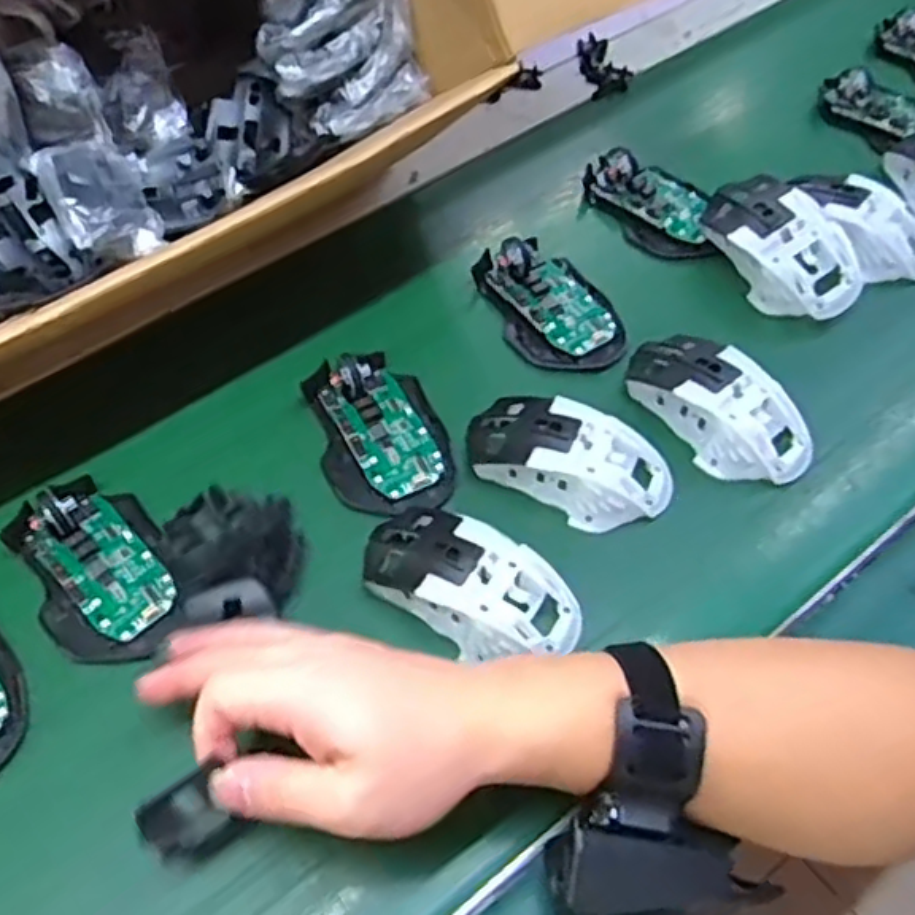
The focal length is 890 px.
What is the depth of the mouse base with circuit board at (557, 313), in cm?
57.5
